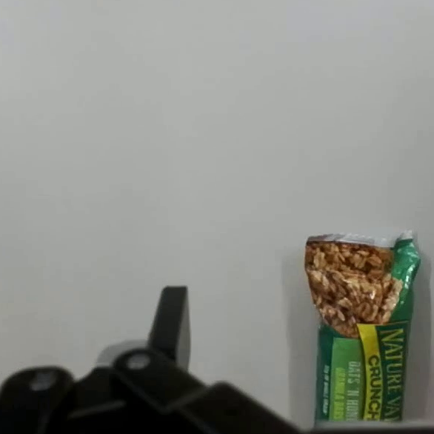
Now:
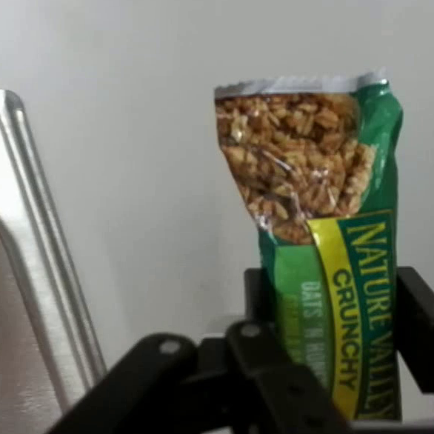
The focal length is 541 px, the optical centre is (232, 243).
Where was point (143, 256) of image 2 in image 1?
out of view
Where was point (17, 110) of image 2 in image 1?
out of view
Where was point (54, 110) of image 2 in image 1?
out of view
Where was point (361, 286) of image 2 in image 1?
moved
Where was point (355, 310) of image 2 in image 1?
moved
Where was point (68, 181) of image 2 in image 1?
out of view
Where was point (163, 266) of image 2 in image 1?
out of view
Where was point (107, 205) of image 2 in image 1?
out of view
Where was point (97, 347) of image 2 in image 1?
out of view
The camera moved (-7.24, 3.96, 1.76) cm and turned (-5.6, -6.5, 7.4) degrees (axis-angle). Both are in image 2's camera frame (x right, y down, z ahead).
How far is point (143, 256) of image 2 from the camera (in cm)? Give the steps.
Same point in image 1: out of view, so can't triangulate
Depth by eye ≈ 28.8 cm
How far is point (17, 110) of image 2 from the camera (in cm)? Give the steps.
Same point in image 1: out of view, so can't triangulate
Depth by eye ≈ 27.3 cm
